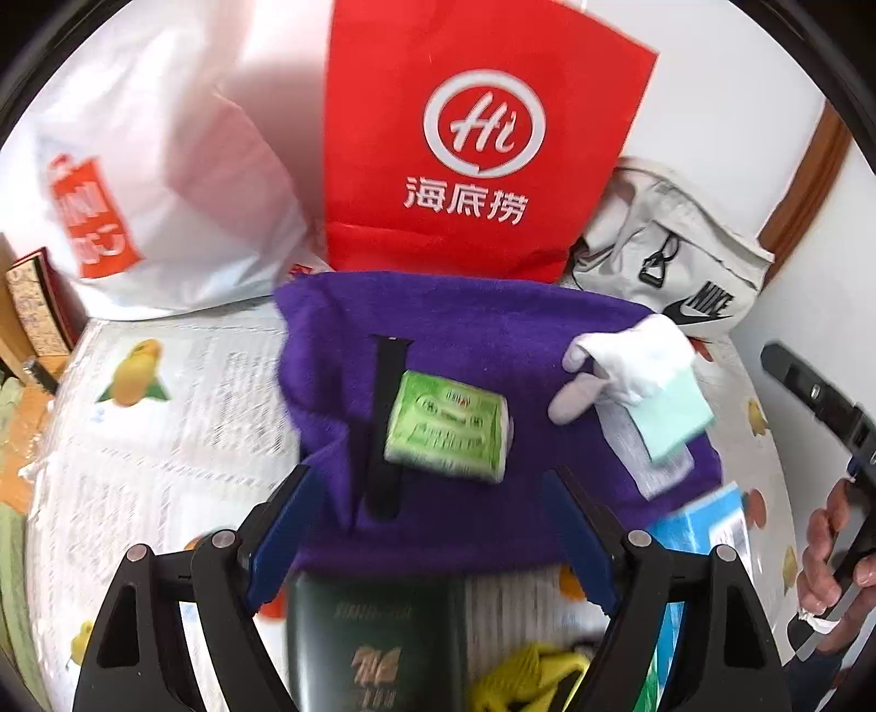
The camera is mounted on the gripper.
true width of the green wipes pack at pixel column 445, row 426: 3.0 in.
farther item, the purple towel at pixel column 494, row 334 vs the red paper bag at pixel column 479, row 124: The purple towel.
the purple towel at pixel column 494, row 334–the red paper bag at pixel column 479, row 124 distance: 6.7 in.
